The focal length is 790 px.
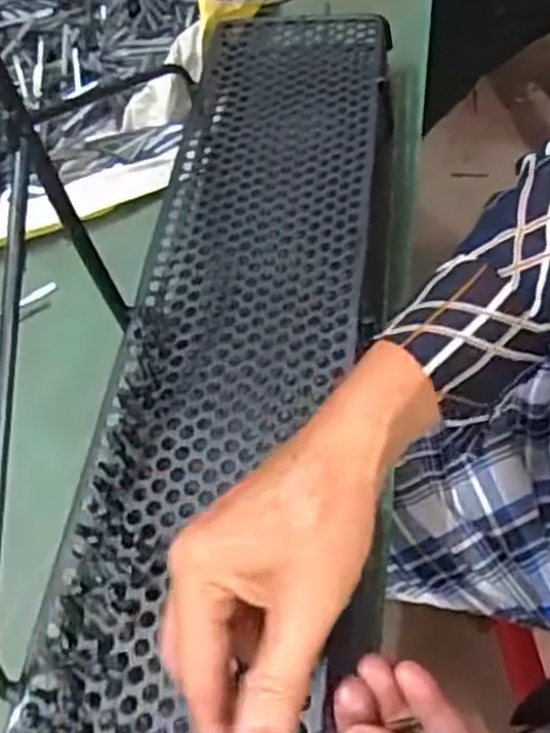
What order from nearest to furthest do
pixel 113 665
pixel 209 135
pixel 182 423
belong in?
pixel 113 665, pixel 182 423, pixel 209 135

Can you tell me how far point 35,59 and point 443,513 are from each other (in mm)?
519

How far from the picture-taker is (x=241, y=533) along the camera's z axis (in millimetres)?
319

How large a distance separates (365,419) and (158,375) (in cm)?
18.5

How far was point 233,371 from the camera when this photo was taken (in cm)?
47.6

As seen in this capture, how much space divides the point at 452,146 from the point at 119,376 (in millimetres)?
1120

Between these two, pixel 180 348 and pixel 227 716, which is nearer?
pixel 227 716

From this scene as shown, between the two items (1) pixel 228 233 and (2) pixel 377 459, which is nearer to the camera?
(2) pixel 377 459

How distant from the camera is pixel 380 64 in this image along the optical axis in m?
0.593

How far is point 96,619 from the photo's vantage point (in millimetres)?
411

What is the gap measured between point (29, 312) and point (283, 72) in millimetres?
269

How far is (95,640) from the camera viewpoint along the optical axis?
1.333 feet

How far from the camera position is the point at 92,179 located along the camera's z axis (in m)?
0.620

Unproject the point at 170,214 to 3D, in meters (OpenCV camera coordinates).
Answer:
(-0.071, -0.106, 0.544)

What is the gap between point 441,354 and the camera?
340 millimetres

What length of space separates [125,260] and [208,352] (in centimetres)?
18.6

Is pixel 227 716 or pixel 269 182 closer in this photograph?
pixel 227 716

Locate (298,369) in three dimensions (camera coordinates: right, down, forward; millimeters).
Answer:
(14, 0, 470)

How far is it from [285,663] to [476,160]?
1.282m

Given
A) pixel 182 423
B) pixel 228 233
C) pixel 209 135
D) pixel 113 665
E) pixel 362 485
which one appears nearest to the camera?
pixel 362 485

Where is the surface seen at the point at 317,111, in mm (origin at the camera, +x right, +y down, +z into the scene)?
(32, -194, 579)

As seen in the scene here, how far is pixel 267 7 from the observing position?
29.36 inches

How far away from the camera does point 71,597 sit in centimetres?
41.4
